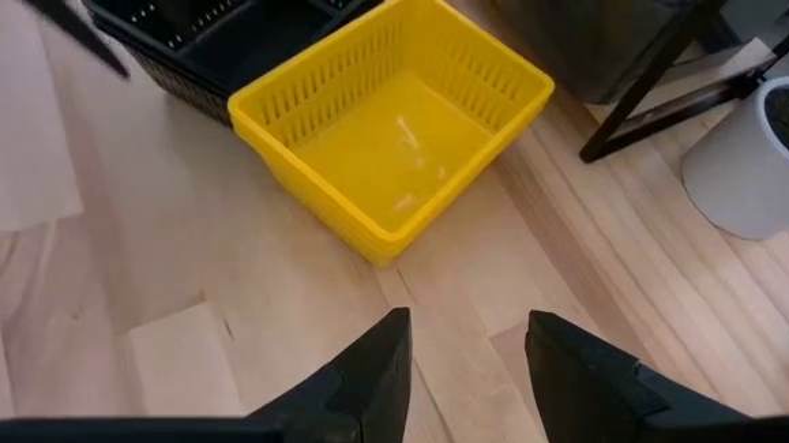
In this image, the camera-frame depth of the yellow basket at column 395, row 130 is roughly 31.5 cm.
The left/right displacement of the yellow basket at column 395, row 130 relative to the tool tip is 3.8 cm to the left.
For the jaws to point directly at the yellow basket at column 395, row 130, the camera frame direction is up.
